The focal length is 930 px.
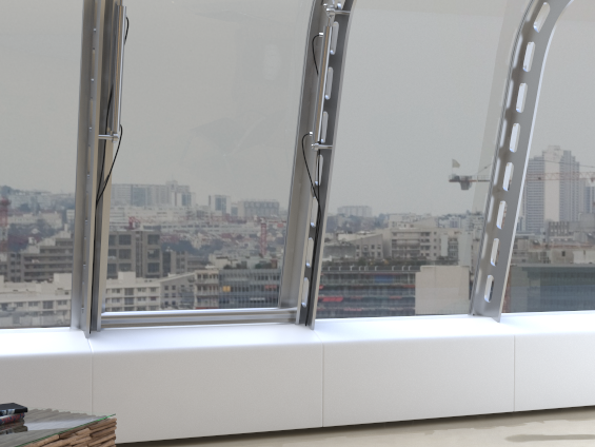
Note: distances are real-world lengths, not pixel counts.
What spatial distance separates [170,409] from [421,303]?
7.26ft

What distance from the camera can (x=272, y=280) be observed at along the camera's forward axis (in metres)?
6.68

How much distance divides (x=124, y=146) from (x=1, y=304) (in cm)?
129

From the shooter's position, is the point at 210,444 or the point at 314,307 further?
the point at 314,307

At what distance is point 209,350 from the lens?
239 inches

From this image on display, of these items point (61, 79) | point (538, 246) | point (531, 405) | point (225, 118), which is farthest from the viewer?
point (538, 246)

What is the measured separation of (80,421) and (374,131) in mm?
3014

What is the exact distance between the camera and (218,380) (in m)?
6.08

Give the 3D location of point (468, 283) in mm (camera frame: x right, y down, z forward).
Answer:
(1336, 466, 7258)

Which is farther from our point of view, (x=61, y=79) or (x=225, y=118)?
(x=225, y=118)

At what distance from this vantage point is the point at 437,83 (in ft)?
22.0

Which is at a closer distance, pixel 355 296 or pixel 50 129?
pixel 50 129

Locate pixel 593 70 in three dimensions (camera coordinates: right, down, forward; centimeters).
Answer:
(227, -117, 711)

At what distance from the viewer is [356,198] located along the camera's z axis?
265 inches

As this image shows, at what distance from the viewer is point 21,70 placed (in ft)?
18.8

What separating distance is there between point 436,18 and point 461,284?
6.75ft

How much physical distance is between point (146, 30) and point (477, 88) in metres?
2.44

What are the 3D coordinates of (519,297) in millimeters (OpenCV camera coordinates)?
(1794, 600, 7467)

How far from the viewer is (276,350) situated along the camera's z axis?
6218 millimetres

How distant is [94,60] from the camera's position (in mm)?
5764

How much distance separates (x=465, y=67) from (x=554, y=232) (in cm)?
161

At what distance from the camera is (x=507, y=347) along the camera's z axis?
22.5 ft

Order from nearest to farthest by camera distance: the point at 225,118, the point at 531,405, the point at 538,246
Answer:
the point at 225,118, the point at 531,405, the point at 538,246
